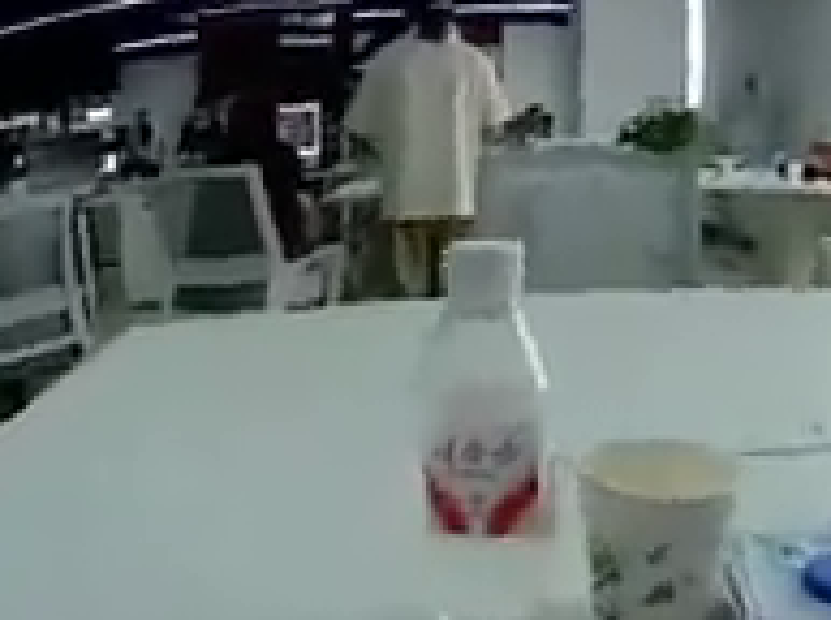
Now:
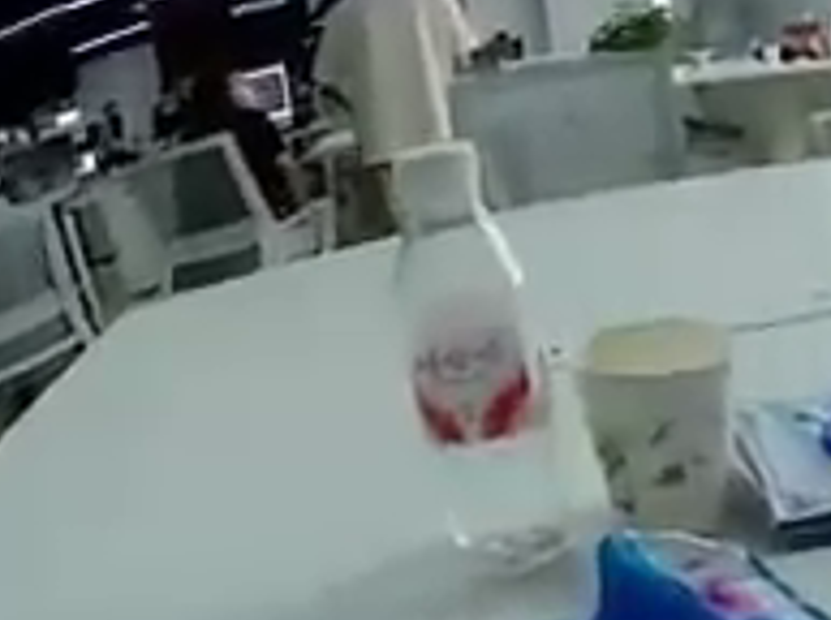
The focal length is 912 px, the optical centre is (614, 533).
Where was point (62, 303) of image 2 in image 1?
[65, 300]
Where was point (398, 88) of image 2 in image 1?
[426, 147]
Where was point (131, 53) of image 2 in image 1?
[173, 62]
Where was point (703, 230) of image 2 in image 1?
[710, 345]
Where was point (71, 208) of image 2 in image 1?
[87, 206]
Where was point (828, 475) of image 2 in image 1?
[807, 612]
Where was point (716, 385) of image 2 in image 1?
[718, 516]
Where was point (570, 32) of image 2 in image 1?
[601, 117]
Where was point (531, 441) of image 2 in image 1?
[534, 543]
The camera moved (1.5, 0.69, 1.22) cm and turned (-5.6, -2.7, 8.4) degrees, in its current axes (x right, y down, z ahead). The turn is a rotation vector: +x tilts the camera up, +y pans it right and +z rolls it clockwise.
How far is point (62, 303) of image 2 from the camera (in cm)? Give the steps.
Same point in image 1: (65, 300)
Lens distortion: too large to triangulate
Depth ≈ 261.6 cm
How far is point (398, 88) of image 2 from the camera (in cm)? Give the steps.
Same point in image 1: (426, 147)
Lens distortion: too large to triangulate
Depth ≈ 251.2 cm
